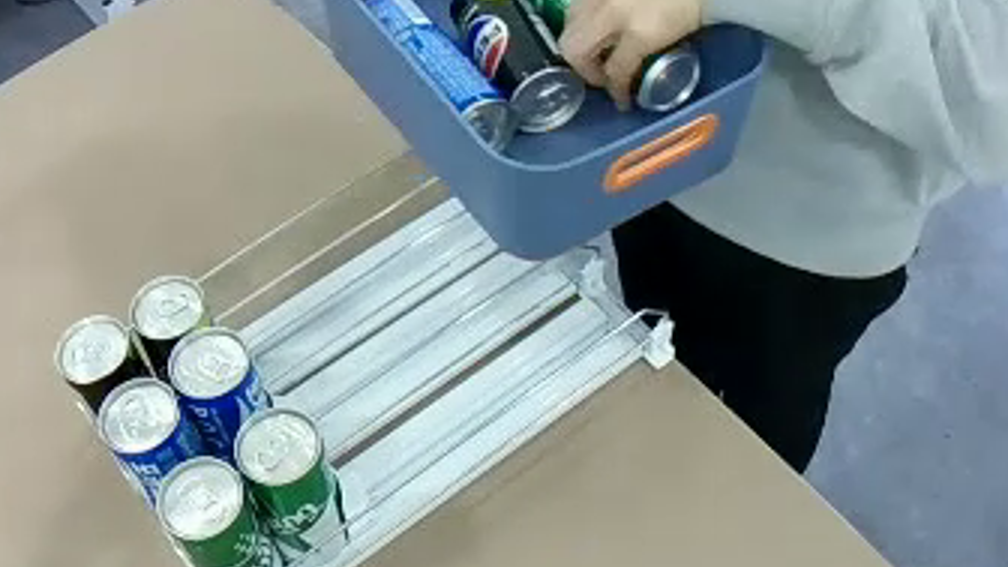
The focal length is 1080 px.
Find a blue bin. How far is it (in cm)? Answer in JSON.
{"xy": [547, 193], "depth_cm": 58.6}
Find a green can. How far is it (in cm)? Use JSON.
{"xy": [208, 511], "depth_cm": 59.9}
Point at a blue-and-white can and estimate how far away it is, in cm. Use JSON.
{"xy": [214, 376], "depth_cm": 64.3}
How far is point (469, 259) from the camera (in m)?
0.85
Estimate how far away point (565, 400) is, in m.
0.79
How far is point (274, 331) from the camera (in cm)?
82.0
